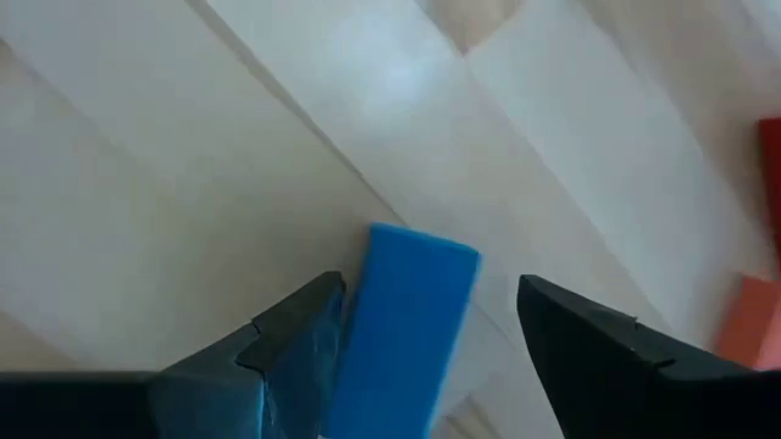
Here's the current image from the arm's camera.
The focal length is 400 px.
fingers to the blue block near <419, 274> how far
0.7 cm.
